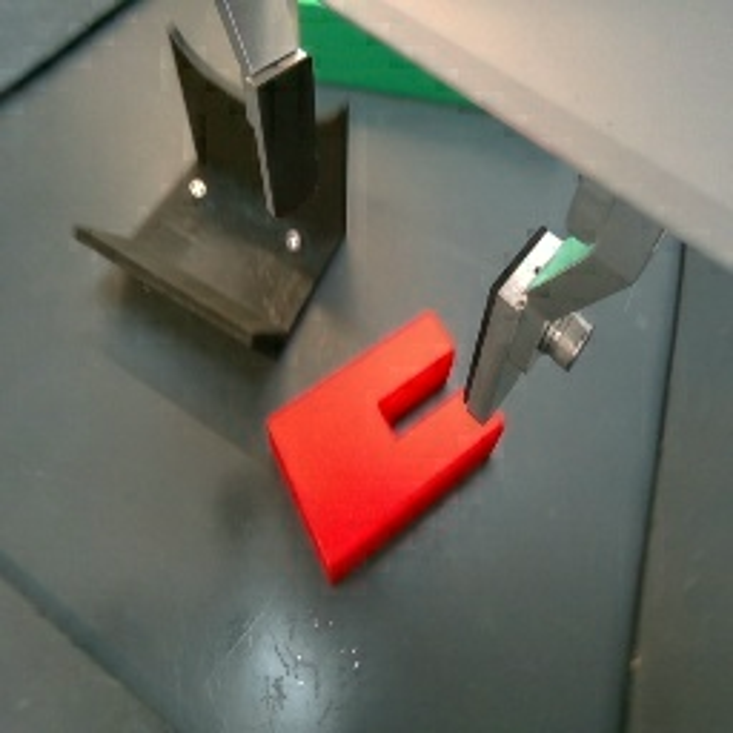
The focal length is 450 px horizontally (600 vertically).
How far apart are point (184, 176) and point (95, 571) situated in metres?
0.201

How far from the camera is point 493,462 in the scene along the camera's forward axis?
0.237m

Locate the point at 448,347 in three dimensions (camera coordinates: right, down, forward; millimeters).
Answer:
(48, -7, 237)

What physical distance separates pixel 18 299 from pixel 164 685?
0.200m

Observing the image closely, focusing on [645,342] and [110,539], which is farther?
[645,342]

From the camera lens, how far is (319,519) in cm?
19.7

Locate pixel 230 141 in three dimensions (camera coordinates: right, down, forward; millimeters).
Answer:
(-84, -112, 295)

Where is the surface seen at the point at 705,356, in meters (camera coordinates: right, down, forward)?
(0.194, -0.004, 0.246)

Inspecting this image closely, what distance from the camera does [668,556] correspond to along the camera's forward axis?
204mm

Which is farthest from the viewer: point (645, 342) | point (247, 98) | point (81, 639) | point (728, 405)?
point (645, 342)

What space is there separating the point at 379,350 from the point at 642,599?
15.1 centimetres

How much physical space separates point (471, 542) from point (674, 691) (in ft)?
0.291

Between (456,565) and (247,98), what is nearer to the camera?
(247,98)

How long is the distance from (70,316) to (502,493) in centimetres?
26.1

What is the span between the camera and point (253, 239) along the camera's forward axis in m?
0.289

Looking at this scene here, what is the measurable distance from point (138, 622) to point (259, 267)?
15.9 centimetres

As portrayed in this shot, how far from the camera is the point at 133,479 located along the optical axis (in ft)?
0.744

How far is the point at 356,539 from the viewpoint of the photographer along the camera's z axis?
0.194 metres

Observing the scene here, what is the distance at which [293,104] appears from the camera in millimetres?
162

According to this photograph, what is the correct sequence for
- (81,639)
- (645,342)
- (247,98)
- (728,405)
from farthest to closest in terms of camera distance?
(645,342) > (728,405) > (81,639) > (247,98)

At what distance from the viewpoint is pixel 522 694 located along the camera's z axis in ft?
0.632

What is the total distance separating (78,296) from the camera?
274 millimetres
